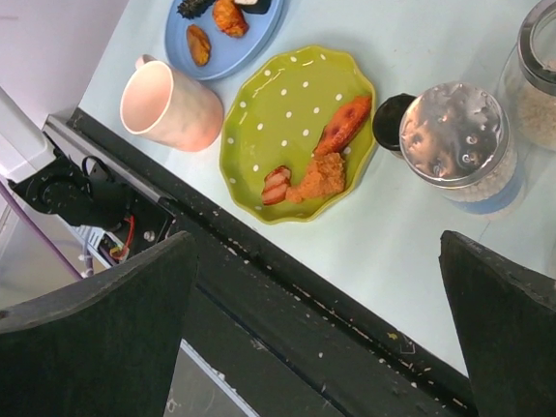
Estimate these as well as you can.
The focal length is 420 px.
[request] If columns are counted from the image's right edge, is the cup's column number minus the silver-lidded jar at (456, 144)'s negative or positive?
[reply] Positive
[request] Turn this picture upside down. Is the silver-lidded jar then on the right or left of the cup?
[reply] Left
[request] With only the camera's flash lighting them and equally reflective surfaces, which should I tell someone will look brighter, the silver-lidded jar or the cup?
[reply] The silver-lidded jar
